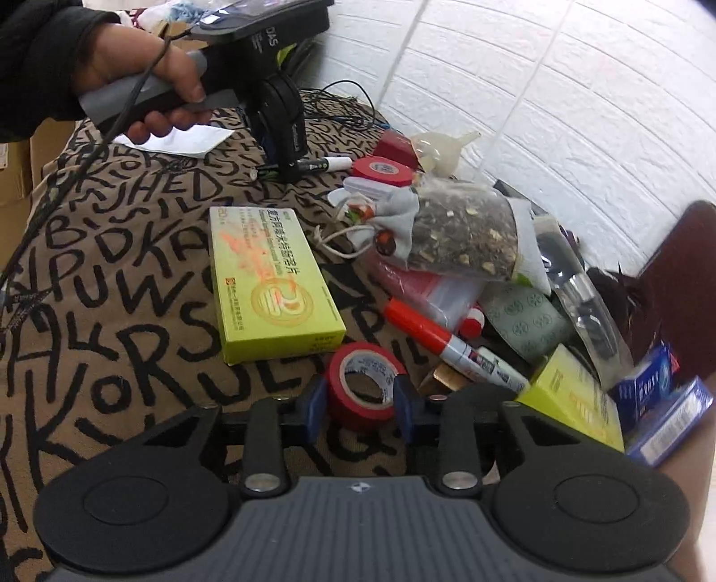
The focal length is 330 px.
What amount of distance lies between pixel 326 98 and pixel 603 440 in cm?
68.7

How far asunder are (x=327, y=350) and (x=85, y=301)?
0.137m

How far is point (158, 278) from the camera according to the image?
162mm

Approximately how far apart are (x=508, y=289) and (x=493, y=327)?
0.094 ft

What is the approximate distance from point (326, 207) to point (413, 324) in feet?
0.479

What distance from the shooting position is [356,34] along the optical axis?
0.606 meters

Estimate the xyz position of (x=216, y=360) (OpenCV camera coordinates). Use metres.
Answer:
(-0.069, 0.025, 0.145)

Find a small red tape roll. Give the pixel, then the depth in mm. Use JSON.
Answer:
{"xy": [362, 385], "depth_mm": 161}

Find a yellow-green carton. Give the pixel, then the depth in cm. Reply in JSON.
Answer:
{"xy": [269, 282], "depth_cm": 16.6}

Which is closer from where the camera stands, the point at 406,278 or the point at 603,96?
the point at 406,278

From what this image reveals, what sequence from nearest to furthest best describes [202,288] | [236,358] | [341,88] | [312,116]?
1. [236,358]
2. [202,288]
3. [312,116]
4. [341,88]

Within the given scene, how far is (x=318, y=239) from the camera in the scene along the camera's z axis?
0.740 ft

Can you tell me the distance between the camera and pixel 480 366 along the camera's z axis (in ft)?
0.529

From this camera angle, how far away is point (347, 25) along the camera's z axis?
622mm

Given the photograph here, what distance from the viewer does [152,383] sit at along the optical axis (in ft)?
0.407

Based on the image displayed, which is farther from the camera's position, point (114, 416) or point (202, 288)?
point (202, 288)

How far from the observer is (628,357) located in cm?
17.1

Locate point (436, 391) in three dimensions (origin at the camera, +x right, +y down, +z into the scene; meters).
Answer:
(0.038, 0.044, 0.166)

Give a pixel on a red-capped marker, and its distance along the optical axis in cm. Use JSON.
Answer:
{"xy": [452, 344], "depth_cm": 16.5}

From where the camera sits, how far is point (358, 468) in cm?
13.4
